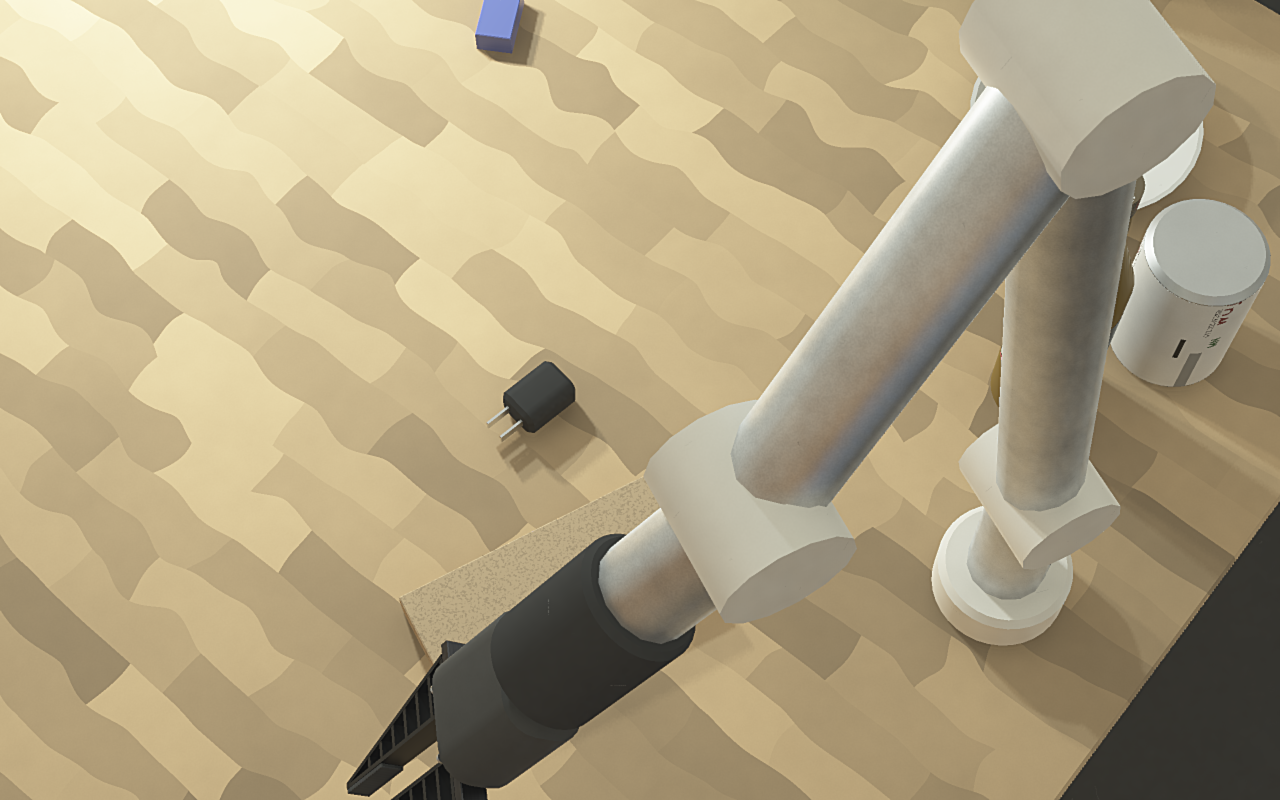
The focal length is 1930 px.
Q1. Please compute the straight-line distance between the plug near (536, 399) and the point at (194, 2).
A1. 0.414 meters or so.

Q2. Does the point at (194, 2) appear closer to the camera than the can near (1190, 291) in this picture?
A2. Nope

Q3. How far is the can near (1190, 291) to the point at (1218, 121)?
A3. About 0.238 meters, straight-line.

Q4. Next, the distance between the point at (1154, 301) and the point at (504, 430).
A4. I get 0.403 meters.

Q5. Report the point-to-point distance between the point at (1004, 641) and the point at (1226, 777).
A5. About 0.863 meters, straight-line.

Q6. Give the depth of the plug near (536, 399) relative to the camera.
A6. Its depth is about 1.189 meters.

